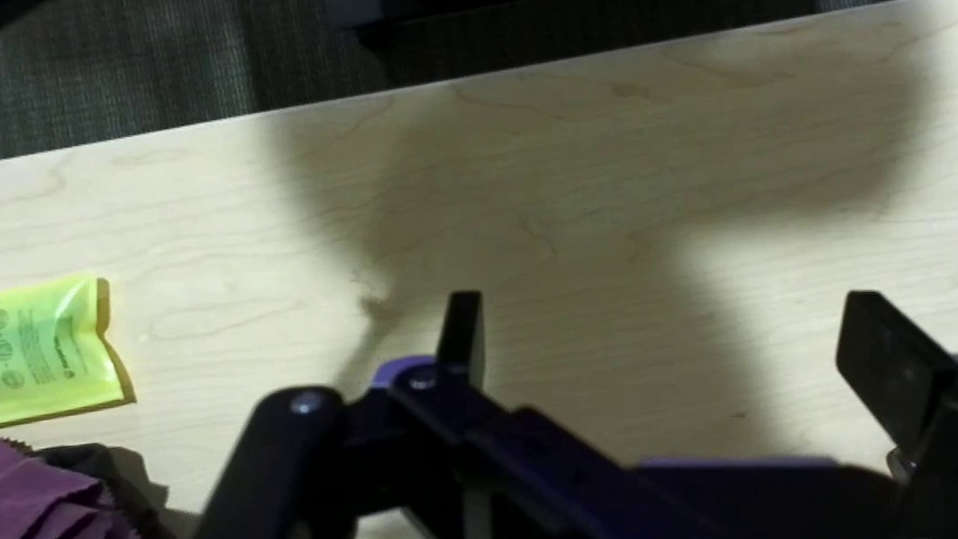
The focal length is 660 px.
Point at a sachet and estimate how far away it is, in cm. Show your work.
Location: (34, 351)
Edges: (22, 286), (48, 418)
Size in the image = √((48 − 22)² + (418 − 286)²) = 135 px
Real size ≈ 6.4 cm
Distance from the camera = focal length × real size ÷ size in the image = 660 × 6.4 ÷ 135 = 31.3 cm
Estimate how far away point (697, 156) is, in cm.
31.8
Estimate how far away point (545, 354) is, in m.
0.321
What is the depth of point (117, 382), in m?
0.314
